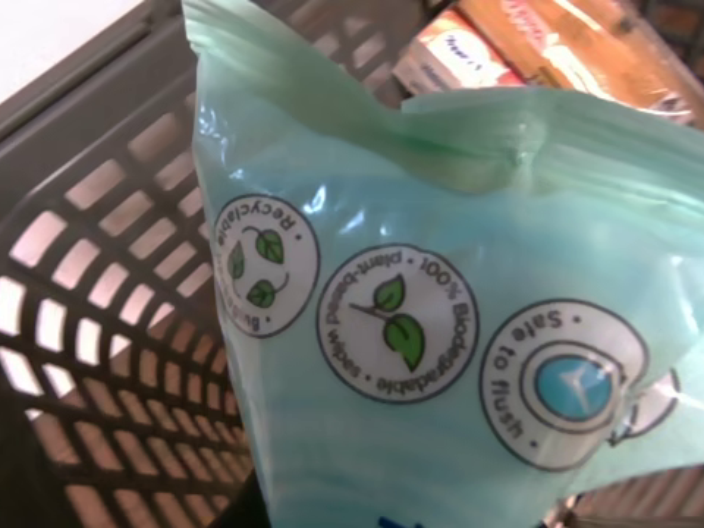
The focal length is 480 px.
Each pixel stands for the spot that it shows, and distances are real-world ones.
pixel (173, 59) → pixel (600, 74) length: 22.4 cm
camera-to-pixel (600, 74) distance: 26.2 cm
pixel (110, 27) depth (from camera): 20.9 cm
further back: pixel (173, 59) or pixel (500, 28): Pixel (500, 28)
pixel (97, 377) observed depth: 22.8 cm
